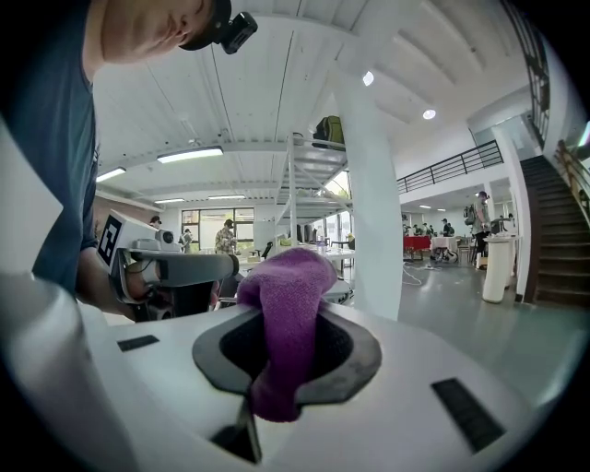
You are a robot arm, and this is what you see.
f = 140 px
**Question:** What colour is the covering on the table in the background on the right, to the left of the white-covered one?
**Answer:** Red

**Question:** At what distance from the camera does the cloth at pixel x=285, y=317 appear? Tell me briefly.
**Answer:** 0.07 metres, roughly.

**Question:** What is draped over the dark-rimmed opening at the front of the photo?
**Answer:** A fuzzy piece of fabric is draped over the dark-rimmed opening.

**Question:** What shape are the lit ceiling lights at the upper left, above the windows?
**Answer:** They are long, thin strips.

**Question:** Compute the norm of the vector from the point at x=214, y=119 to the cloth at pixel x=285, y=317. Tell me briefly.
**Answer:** ~2.48 metres

